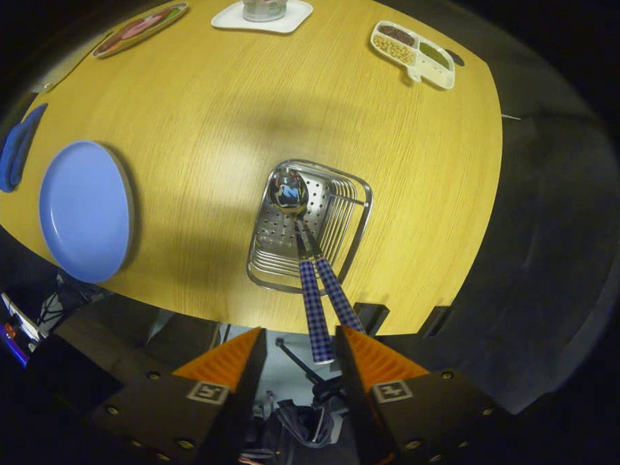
How far is the spot at (392, 139) from where the picture was taken? Give it in cm. Answer in a sentence.

The spot at (392, 139) appears at a camera distance of 25.3 centimeters.

Pick the nearer of the spot at (158, 230) and the spot at (441, 260). Answer in a sentence.

From the camera's viewpoint, the closer of the spot at (158, 230) and the spot at (441, 260) is the spot at (158, 230).

Please compute the straight-line distance between the spot at (330, 120) and the wooden table at (245, 105). Give it in cm. Answer in a sentence.

The actual distance between the spot at (330, 120) and the wooden table at (245, 105) is close to 10.2 centimeters.

Is the wooden table at (245, 105) at less than 10 centimeters from the camera? (yes/no)

No.

What's the range from the camera to the spot at (330, 120)? Give it in cm. Answer in a sentence.

The range from the camera to the spot at (330, 120) is 23.6 centimeters.

From this vantage point, how far off is the spot at (121, 237)? Give it in cm. Answer in a sentence.

The spot at (121, 237) appears at a camera distance of 21.1 centimeters.

